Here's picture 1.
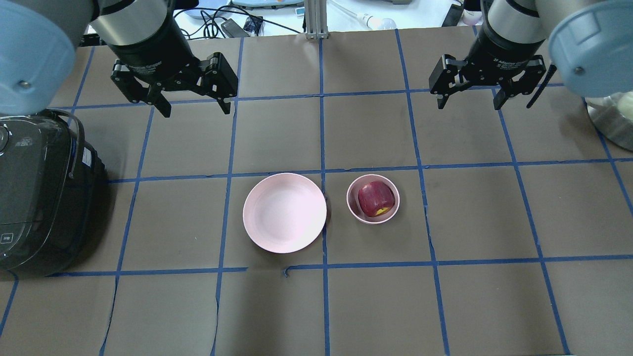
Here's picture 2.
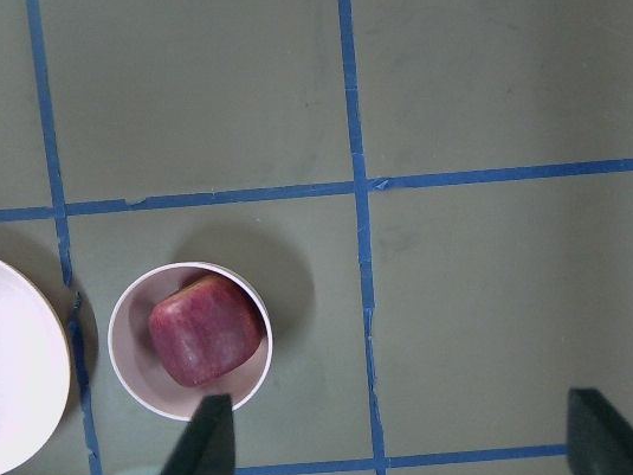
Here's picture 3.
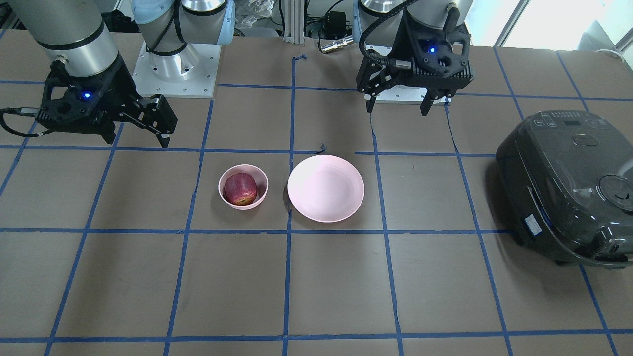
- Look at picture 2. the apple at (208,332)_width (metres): 0.075
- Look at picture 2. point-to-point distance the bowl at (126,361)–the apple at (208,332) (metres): 0.075
